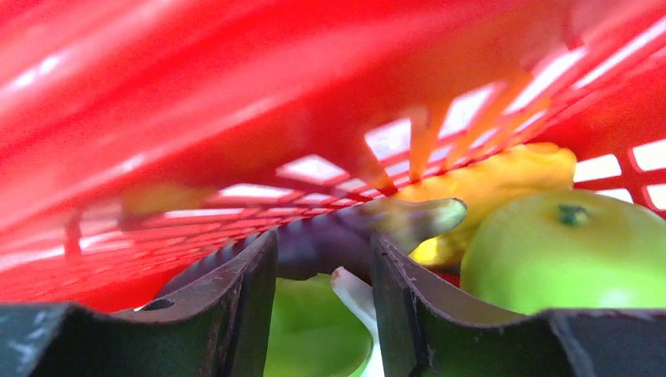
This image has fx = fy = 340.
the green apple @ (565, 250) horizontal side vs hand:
right
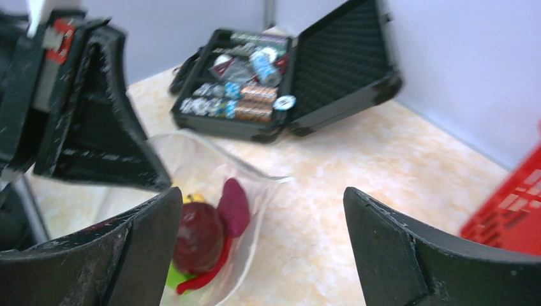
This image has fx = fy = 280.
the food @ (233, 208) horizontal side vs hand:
left
